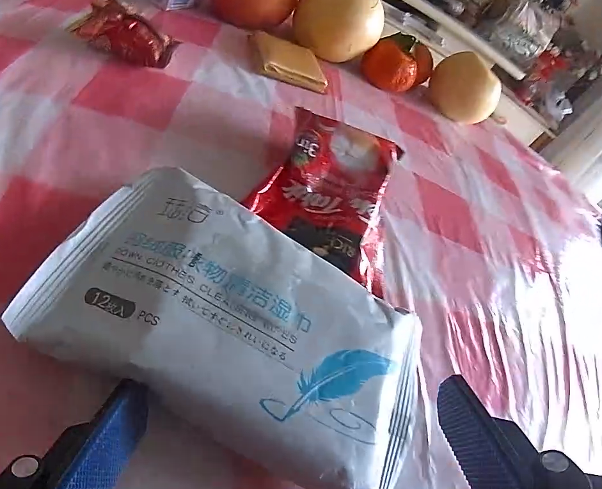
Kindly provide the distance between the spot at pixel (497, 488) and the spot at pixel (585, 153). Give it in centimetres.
Looks like 187.1 centimetres.
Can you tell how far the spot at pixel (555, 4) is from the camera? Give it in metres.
Somewhere near 1.216 metres.
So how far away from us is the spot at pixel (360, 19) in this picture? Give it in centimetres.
It's roughly 29.1 centimetres from the lens.
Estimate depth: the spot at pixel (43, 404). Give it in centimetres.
Somewhere near 9.3 centimetres.
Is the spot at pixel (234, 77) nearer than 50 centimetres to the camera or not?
Yep.
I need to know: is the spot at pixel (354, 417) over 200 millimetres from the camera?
Nope.
